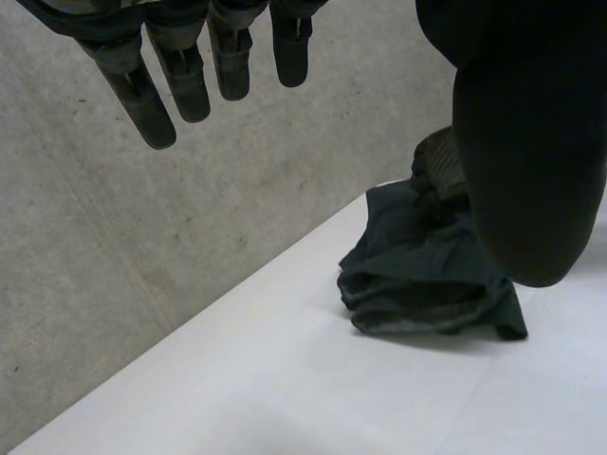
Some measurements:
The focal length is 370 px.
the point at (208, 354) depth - 55 cm
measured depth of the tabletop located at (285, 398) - 39 cm
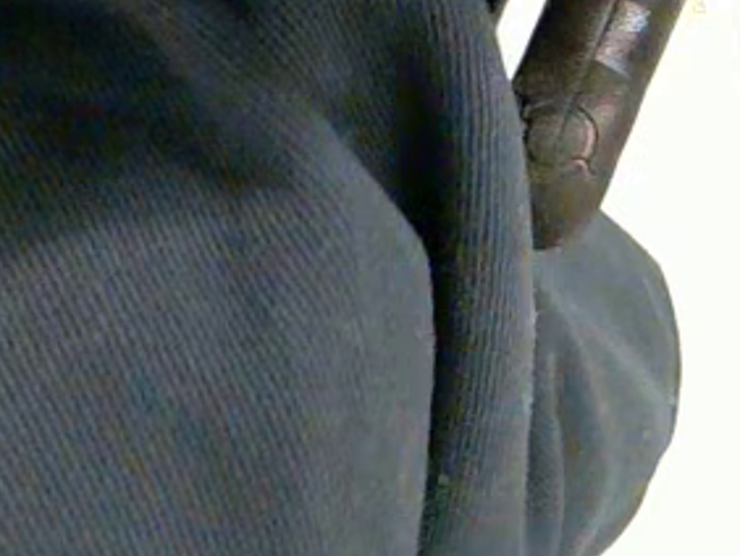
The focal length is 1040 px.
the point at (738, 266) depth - 54 cm
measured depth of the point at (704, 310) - 55 cm
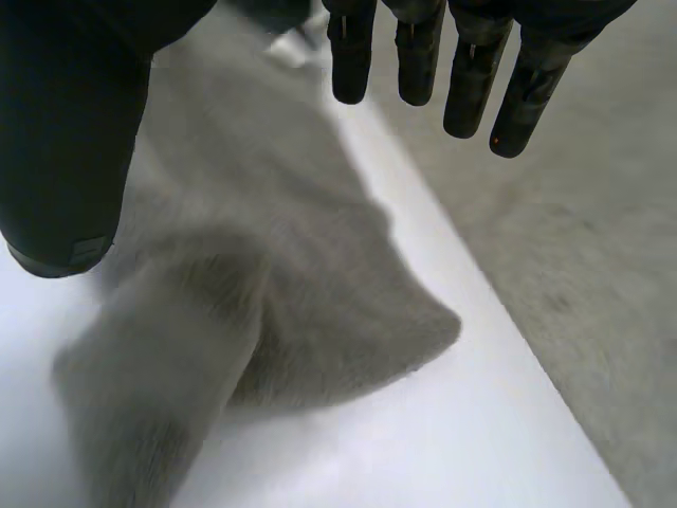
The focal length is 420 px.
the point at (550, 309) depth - 62 cm
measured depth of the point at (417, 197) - 67 cm
